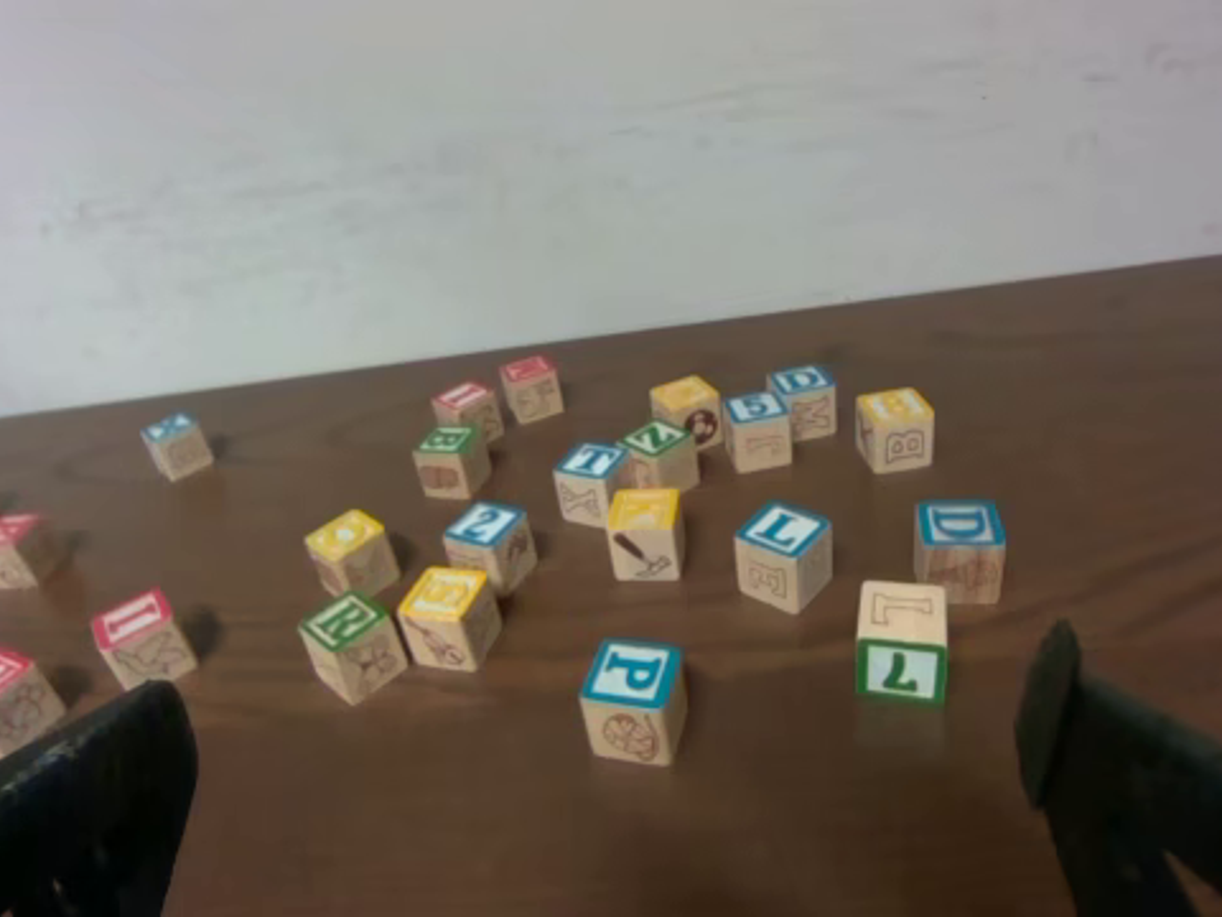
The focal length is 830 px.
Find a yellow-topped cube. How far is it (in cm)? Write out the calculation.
Pixel: (645, 513)
Edges: (645, 490), (645, 579)
Span in the image = 579 - 490 = 89 px
Actual span ≈ 4.0 cm
Depth = focal length * actual span / span in the image = 830 * 4.0 / 89 = 37.3 cm
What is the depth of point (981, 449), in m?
0.424
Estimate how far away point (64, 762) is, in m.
0.073
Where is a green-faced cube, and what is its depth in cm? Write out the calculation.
Pixel: (350, 638)
Edges: (327, 608), (381, 685)
Span in the image = sqrt((381 - 327)^2 + (685 - 608)^2) = 94 px
Actual span ≈ 3.9 cm
Depth = focal length * actual span / span in the image = 830 * 3.9 / 94 = 34.4 cm
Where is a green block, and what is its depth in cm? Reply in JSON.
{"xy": [899, 666], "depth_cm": 29.0}
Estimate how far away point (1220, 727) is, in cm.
26.9
